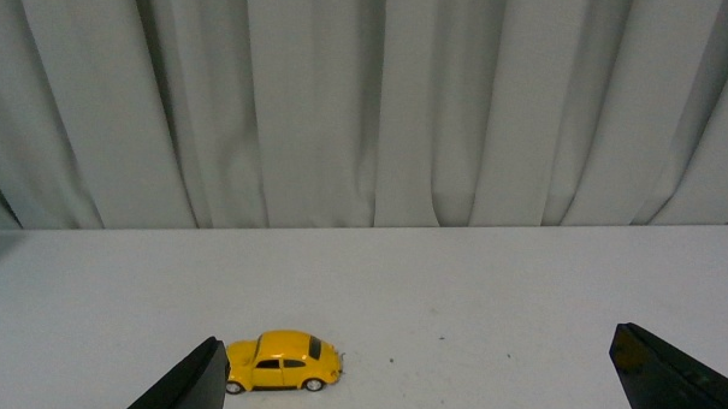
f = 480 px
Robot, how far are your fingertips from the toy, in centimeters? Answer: I estimate 29.8cm.
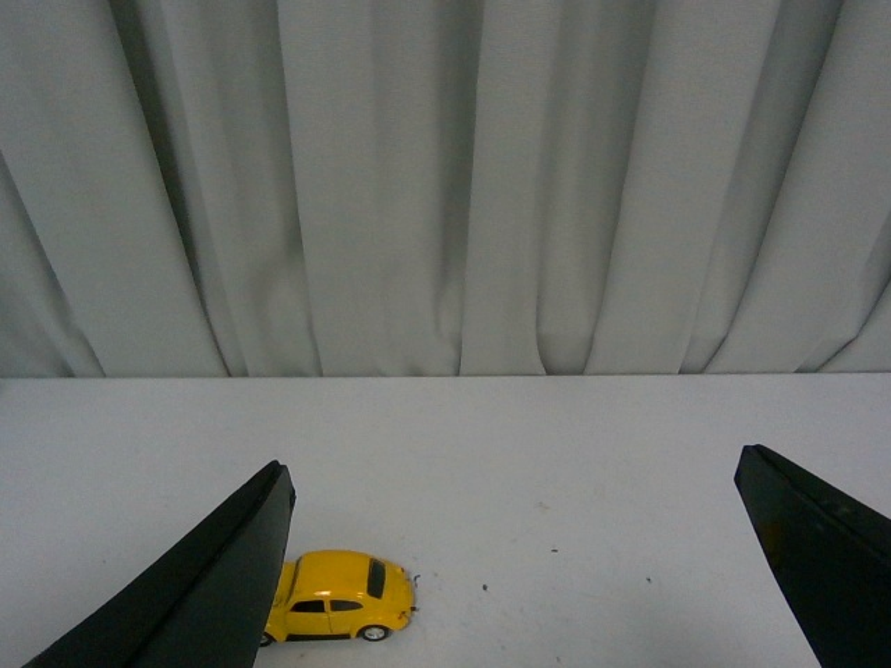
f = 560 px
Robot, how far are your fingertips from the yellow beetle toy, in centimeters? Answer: I estimate 25.3cm.
